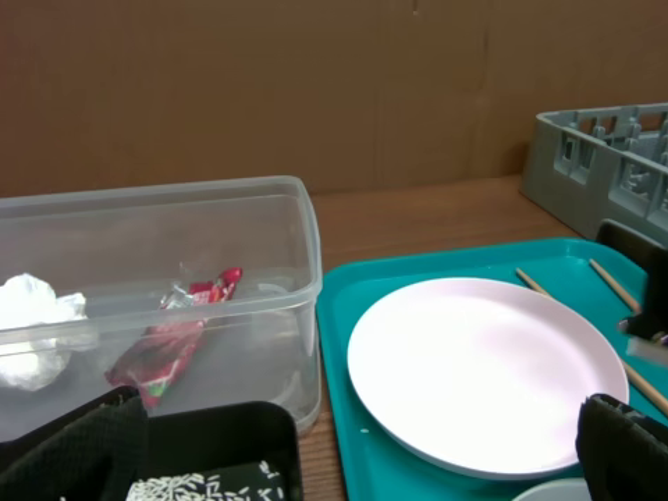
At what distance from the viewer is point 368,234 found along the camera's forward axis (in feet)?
1.706

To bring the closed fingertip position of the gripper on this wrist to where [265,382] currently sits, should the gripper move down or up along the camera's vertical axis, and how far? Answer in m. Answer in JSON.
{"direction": "down", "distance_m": 0.043}

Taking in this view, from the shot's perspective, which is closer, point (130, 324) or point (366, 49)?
point (130, 324)

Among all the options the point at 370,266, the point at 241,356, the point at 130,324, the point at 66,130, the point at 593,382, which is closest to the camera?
the point at 130,324

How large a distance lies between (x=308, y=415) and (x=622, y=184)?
38.3cm

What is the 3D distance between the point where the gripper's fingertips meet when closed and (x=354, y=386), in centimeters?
20.4

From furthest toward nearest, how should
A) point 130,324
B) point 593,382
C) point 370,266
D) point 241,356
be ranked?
point 370,266
point 593,382
point 241,356
point 130,324

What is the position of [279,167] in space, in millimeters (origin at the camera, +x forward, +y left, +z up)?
(599, 71, 108)

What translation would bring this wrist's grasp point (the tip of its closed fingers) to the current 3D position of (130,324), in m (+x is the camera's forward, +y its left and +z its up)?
(0.135, 0.106, -0.003)

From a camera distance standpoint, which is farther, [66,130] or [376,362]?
[66,130]

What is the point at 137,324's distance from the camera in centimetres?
23.0

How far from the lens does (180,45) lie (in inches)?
20.16

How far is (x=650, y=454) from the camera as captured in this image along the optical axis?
69 millimetres

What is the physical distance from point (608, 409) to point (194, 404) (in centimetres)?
23.4

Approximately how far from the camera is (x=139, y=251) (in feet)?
1.328

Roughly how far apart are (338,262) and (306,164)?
18.8 centimetres

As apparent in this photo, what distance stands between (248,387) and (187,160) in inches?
15.28

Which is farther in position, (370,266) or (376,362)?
(370,266)

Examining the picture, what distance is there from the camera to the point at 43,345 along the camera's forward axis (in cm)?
23.2

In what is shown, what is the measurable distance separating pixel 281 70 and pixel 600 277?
416 mm

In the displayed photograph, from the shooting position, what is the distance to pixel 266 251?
0.418m

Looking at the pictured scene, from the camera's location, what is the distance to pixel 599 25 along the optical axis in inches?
22.68

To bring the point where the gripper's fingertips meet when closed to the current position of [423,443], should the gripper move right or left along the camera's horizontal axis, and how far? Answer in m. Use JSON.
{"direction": "right", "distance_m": 0.049}

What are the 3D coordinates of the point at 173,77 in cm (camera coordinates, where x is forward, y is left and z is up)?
(52.7, 18.2, 19.8)

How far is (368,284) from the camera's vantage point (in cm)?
42.6

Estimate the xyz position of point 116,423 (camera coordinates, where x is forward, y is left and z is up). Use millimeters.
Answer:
(87, 41, -33)

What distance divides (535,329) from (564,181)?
9.70 inches
